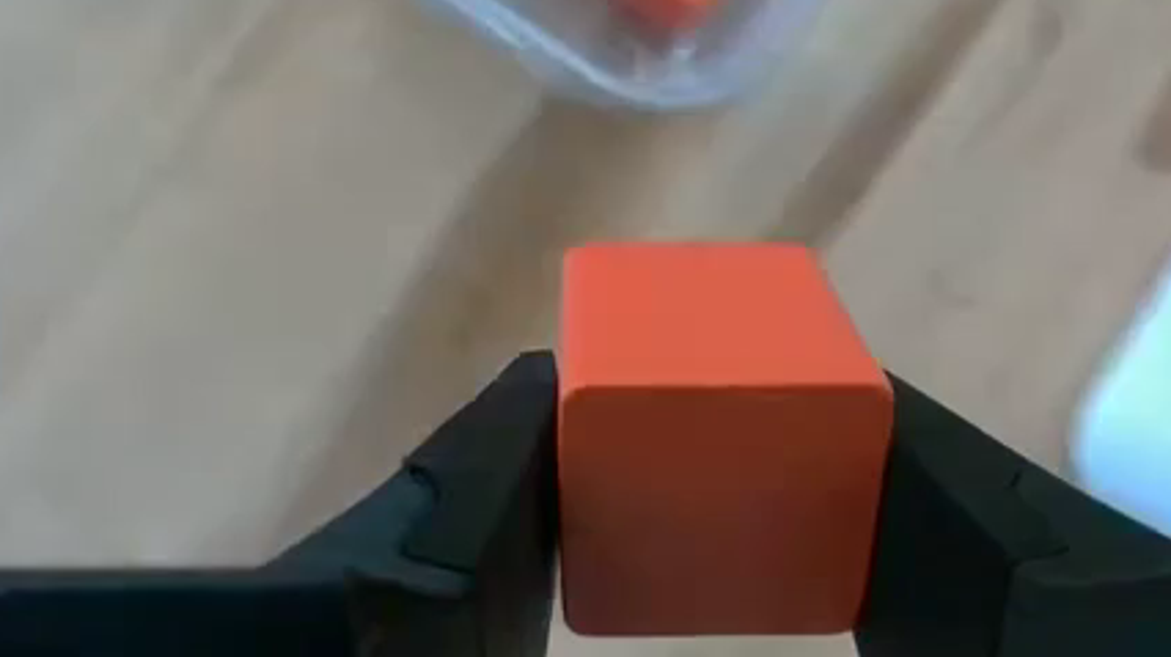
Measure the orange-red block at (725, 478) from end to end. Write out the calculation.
True size ≈ 4.2 cm
Endpoints: (725, 246), (725, 633)
Apparent size = 633 - 246 = 387 px
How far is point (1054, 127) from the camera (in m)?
0.252
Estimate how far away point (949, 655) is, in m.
0.070
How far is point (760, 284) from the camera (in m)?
0.097
